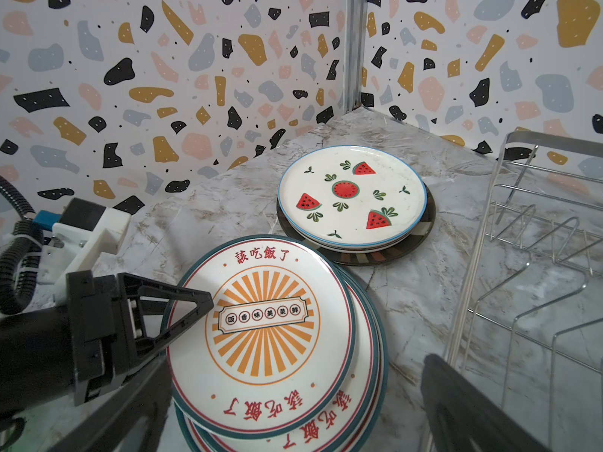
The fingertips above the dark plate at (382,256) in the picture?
no
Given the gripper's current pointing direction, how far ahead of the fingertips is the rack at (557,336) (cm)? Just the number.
11.1
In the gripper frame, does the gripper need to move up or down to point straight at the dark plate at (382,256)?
down
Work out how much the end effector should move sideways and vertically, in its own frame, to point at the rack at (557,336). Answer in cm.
right by 25.8, then down by 11.6
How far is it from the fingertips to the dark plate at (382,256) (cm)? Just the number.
23.1
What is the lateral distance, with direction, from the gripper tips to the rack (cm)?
right by 25.8
